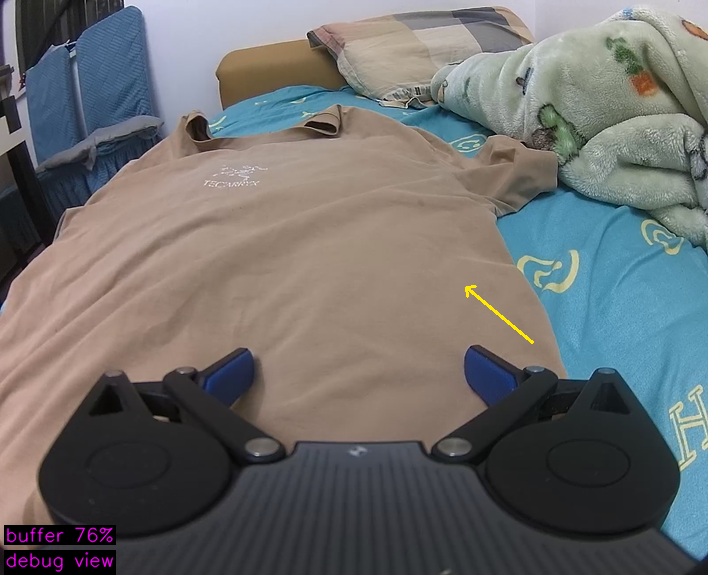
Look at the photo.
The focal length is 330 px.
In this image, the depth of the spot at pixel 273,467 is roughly 5.1 cm.
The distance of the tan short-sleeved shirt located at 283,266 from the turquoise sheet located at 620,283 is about 26.1 cm.
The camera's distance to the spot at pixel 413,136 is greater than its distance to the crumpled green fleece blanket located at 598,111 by 12.4 cm.
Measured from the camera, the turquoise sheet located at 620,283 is 20.8 cm away.
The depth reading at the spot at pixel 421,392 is 13.6 cm.
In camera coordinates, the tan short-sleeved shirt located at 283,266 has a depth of 19.5 cm.
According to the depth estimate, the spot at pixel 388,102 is 67.3 cm from the camera.
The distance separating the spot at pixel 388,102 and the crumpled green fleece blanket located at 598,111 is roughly 49.8 cm.
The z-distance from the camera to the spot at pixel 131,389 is 6.8 cm.
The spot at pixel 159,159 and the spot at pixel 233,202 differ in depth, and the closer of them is the spot at pixel 233,202.
